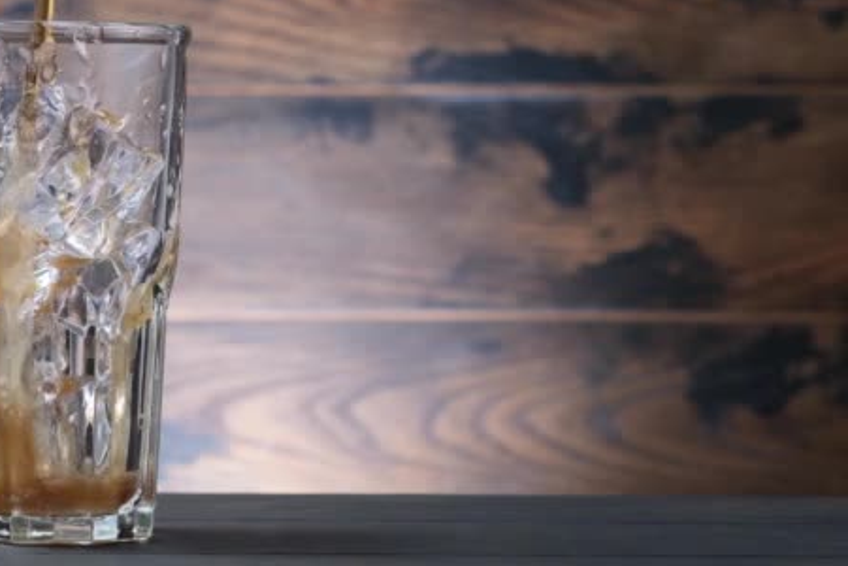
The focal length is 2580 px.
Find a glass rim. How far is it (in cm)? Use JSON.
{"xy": [61, 31], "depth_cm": 78.8}
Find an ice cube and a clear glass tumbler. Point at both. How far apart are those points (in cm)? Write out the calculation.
Ice cube: at (127, 174), depth ≈ 80.0 cm
Clear glass tumbler: at (59, 268), depth ≈ 80.4 cm
Offset in the image plane ≈ 3.6 cm
Depth offset = 80.4 − 80.0 = 0.4 cm
Total distance = √(offset in the image plane² + depth offset²) = √(3.6² + 0.4²) = 3.6 cm
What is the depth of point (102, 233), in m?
0.810
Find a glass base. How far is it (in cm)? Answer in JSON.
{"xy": [57, 527], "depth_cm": 78.2}
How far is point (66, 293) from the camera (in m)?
0.805
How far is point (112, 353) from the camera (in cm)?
81.1
